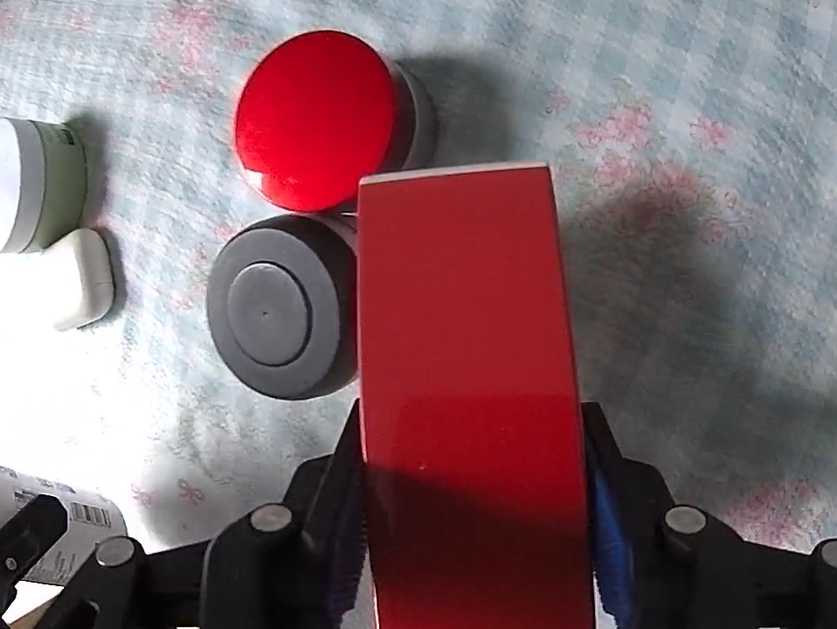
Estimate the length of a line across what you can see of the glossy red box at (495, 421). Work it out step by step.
Actual size ≈ 4.0 cm
Edges: (363, 431), (579, 416)
Apparent size = sqrt((579 - 363)^2 + (431 - 416)^2) = 217 px
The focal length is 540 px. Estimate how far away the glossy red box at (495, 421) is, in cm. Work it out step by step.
Distance = focal length * actual size / apparent size = 540 * 4.0 / 217 = 10.0 cm
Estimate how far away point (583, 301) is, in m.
0.17
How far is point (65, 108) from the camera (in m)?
0.22
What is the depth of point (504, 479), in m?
0.09
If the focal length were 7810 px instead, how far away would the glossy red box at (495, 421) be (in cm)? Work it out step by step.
Distance = focal length * actual size / apparent size = 7810 * 4.0 / 217 = 144.0 cm
